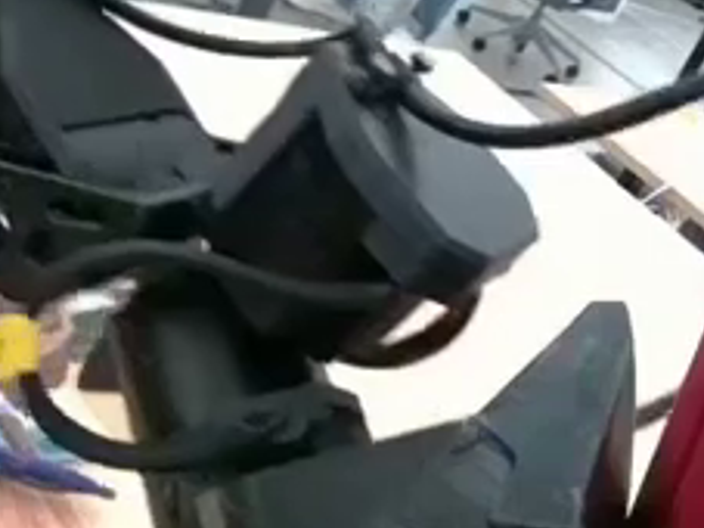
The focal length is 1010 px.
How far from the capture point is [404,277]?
10.91 inches

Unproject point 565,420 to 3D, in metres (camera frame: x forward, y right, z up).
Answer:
(0.076, 0.016, -0.012)

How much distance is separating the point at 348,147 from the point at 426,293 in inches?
1.79

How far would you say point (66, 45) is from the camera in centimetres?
34.2

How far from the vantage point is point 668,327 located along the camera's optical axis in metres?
1.149

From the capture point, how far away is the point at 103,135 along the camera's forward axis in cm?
32.8

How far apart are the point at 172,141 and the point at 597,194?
1178 millimetres

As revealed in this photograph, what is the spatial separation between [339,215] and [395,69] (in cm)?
5.0

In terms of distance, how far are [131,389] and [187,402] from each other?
2.7 cm

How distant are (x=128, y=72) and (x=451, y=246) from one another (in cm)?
14.1

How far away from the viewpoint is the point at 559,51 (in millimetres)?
4290

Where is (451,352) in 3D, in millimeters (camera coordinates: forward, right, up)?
(912, 92, -79)

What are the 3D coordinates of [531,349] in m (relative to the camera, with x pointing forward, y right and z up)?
(0.977, 0.177, -0.084)

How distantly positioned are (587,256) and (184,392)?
99.5cm

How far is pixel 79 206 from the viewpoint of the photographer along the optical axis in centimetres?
30.5

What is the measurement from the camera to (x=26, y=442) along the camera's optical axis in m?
0.643

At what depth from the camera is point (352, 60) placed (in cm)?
29.3

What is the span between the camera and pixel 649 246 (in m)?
1.360
